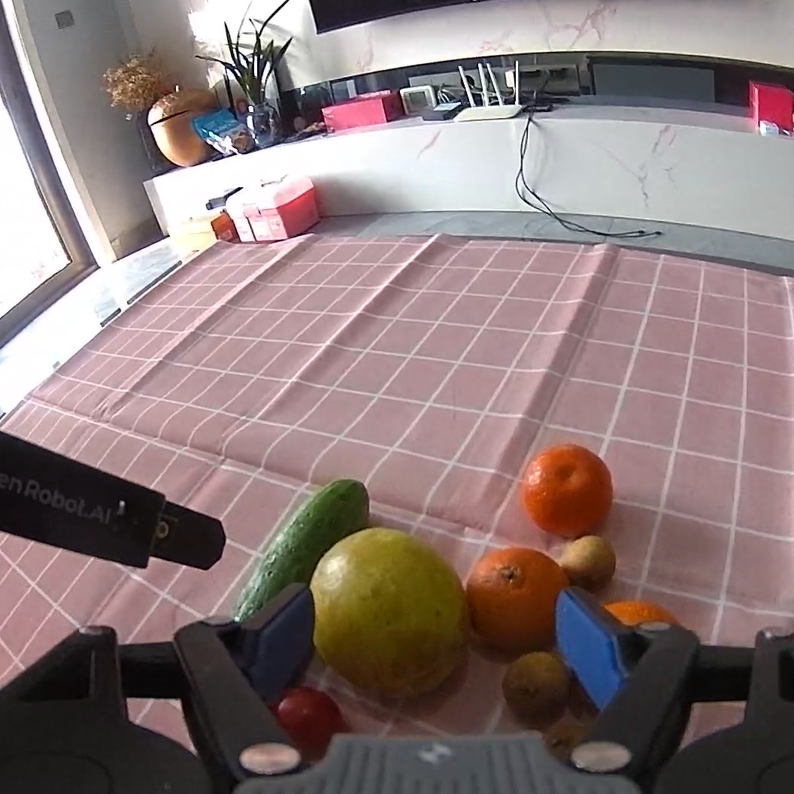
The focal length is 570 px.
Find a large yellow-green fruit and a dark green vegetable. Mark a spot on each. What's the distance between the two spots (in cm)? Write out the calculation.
Large yellow-green fruit: at (389, 598), depth ~ 19.2 cm
Dark green vegetable: at (334, 513), depth ~ 26.3 cm
Offset across the image ~ 3.9 cm
Depth offset = 26.3 - 19.2 = 7.1 cm
Total distance = sqrt(offset across the image**2 + depth offset**2) = sqrt(3.9**2 + 7.1**2) = 8.1 cm
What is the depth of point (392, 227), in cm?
168.3
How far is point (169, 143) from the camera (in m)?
1.865
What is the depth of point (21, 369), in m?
1.676
